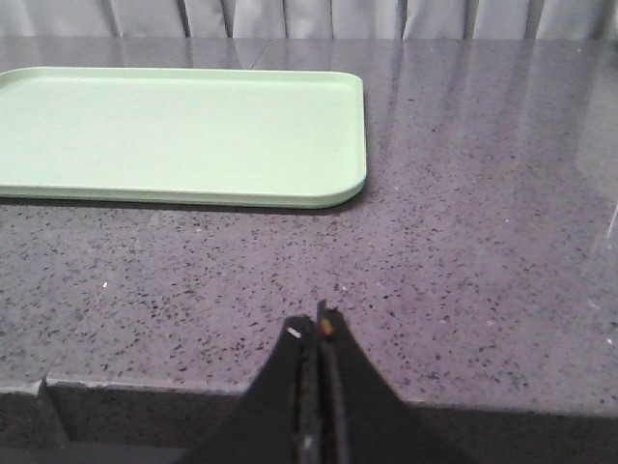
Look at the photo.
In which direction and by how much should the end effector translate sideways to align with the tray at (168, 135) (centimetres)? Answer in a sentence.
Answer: Centering the tool tip on the tray calls for a sideways translation of 11.5 centimeters left.
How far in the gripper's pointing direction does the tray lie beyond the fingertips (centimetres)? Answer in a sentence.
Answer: The tray lies ahead of the gripper tips, along the gripper axis, by 28.3 centimeters.
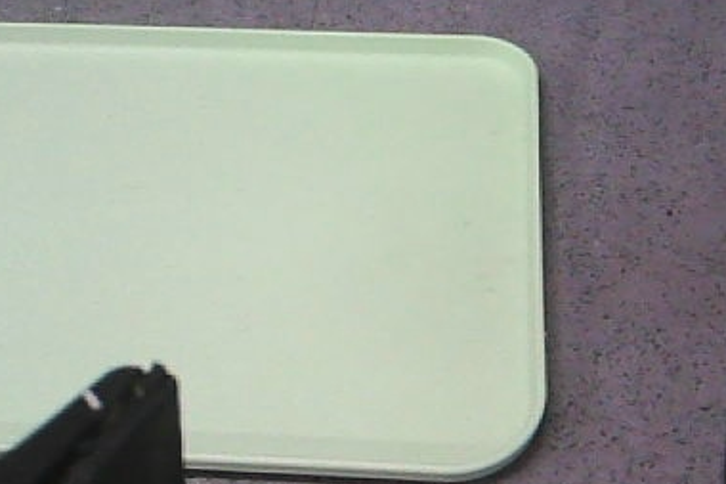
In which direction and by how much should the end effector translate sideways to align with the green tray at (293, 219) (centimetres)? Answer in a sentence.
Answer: Centering the tool tip on the green tray calls for a sideways translation of 6.6 centimeters left.
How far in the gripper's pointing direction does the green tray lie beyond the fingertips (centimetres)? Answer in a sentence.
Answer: The green tray lies ahead of the gripper tips, along the gripper axis, by 28.7 centimeters.
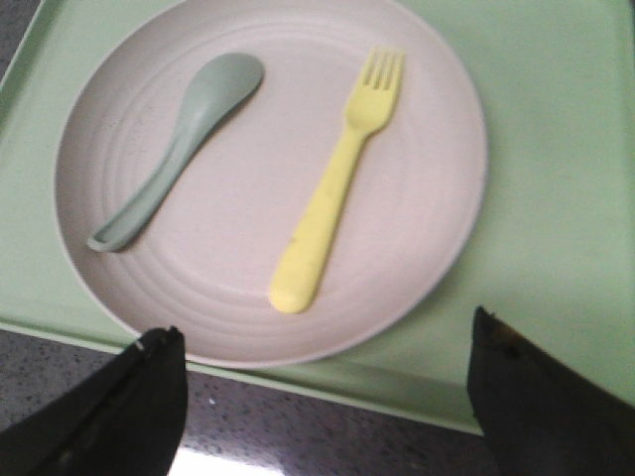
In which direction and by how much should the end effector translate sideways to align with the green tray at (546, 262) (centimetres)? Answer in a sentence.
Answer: Centering the tool tip on the green tray calls for a sideways translation of 10.9 centimeters right.
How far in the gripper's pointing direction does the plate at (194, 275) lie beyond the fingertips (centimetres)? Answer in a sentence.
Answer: The plate lies ahead of the gripper tips, along the gripper axis, by 13.9 centimeters.
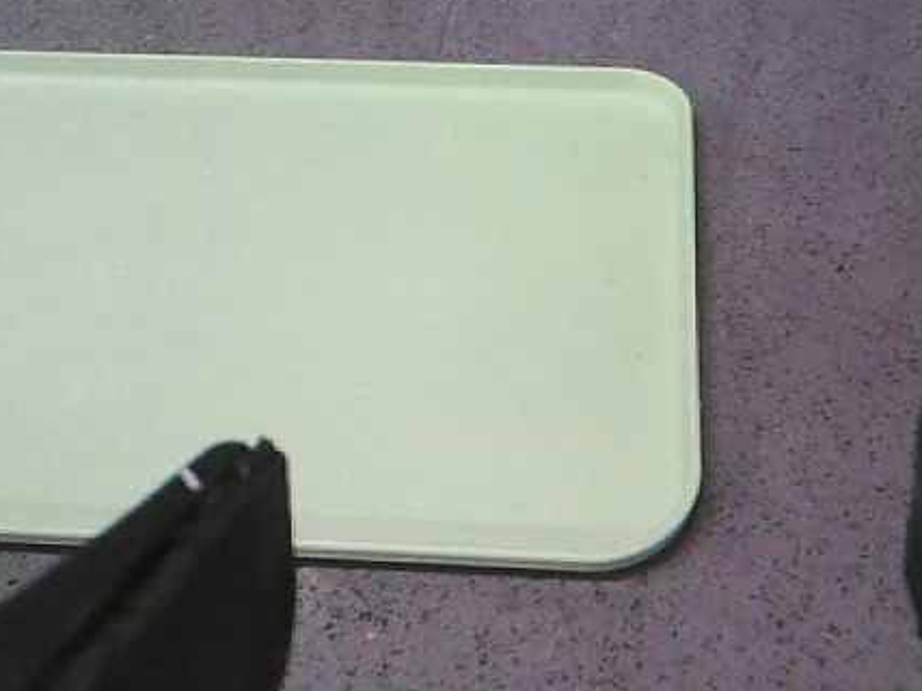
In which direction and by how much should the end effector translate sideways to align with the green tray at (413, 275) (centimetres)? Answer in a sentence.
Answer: Centering the tool tip on the green tray calls for a sideways translation of 6.8 centimeters left.
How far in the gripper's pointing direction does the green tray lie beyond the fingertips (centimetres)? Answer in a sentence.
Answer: The green tray lies ahead of the gripper tips, along the gripper axis, by 28.6 centimeters.
